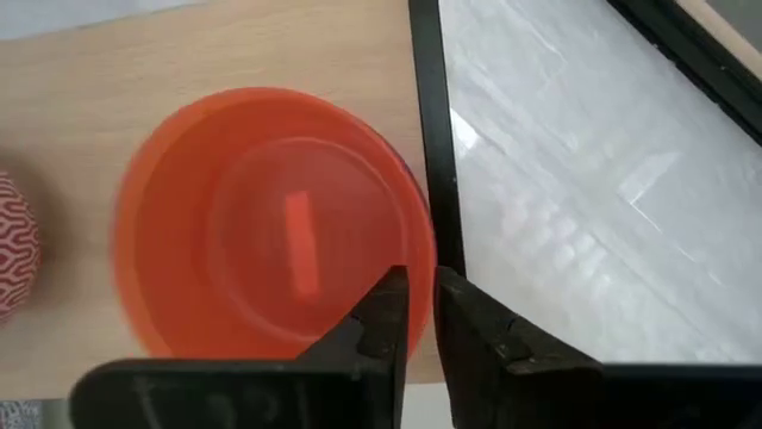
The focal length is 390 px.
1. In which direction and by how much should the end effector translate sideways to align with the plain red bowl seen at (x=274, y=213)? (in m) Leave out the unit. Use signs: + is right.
-0.059
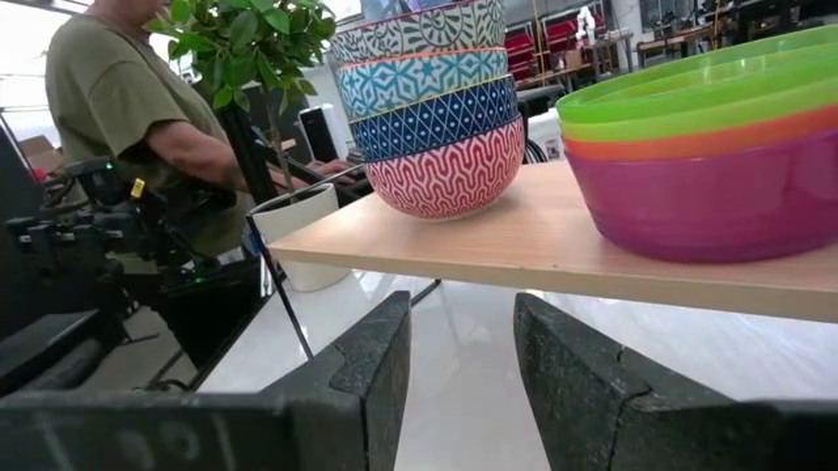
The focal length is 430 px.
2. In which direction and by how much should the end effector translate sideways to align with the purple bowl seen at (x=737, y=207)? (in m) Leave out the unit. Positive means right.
0.107
